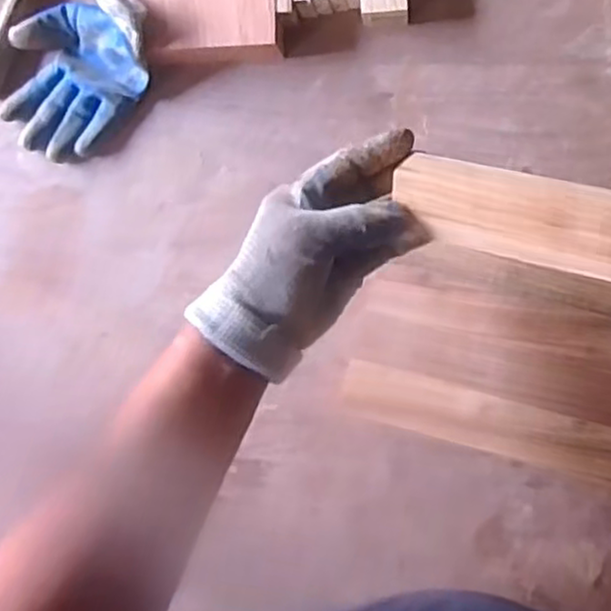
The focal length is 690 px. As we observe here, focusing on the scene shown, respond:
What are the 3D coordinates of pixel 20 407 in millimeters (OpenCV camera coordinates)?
(-246, 79, 701)

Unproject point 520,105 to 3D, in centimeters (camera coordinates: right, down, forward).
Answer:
(20.3, -18.7, 61.0)

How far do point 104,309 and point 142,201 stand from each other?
104 millimetres

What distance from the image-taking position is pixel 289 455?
66.8 cm

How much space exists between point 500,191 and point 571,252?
58mm

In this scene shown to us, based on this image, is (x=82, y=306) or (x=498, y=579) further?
(x=82, y=306)

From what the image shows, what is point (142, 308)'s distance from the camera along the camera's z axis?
68.6 centimetres

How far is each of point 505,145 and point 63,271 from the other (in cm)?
43.1

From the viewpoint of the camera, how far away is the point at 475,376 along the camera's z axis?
0.588m

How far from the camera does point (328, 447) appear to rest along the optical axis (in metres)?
0.665

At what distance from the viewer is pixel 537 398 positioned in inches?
22.90

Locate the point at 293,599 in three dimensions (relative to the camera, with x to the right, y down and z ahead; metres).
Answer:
(-0.002, 0.235, 0.661)

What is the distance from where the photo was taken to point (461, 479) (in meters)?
0.634

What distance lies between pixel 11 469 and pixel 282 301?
0.376 m

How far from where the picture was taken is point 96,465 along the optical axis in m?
0.417

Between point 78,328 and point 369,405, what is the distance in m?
0.284

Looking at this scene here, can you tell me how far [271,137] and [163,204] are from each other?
0.391 feet

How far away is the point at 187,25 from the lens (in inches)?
24.39

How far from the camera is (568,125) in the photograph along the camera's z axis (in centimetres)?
60.4
